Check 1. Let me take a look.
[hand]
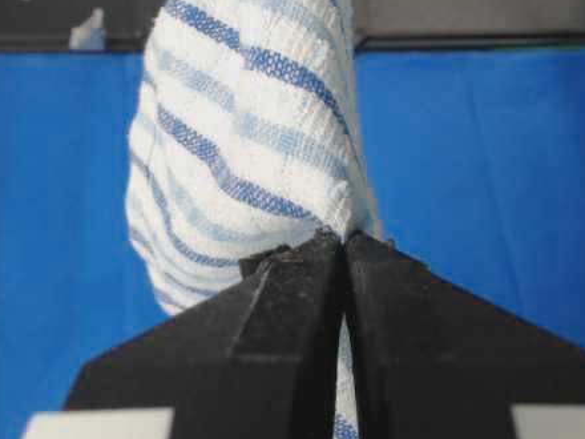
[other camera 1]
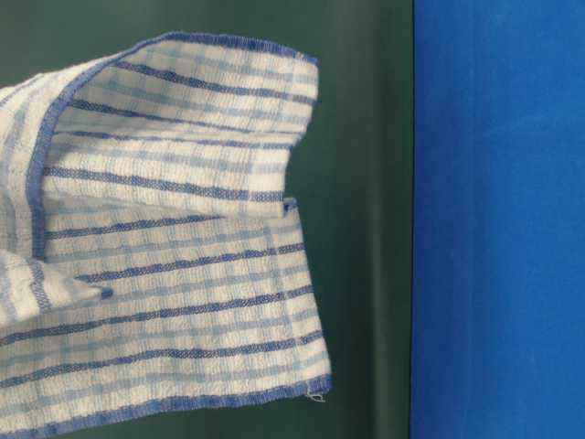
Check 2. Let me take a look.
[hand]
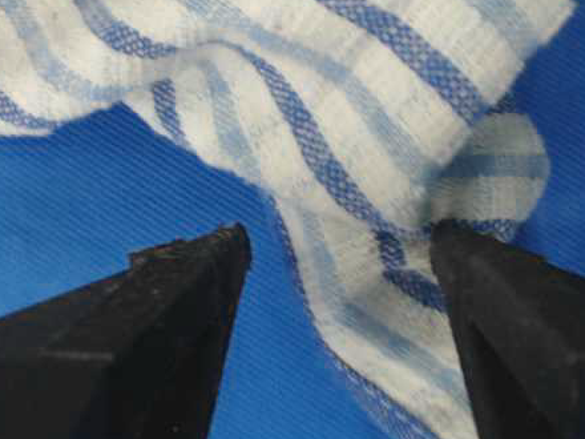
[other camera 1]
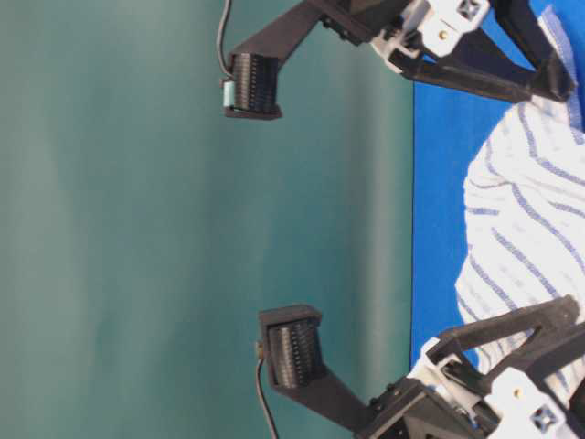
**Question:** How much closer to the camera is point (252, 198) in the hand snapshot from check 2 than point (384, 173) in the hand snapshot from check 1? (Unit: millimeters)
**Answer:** 479 mm

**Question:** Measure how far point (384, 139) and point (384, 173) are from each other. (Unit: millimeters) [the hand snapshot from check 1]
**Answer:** 33 mm

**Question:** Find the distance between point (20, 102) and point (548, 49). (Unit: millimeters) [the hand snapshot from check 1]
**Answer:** 445 mm

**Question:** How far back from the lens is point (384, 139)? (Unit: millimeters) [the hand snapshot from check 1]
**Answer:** 686 mm

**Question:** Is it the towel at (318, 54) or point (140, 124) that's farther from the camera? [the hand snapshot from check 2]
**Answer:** Point (140, 124)

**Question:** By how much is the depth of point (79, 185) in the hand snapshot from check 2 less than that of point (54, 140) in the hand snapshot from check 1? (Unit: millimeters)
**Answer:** 482 mm

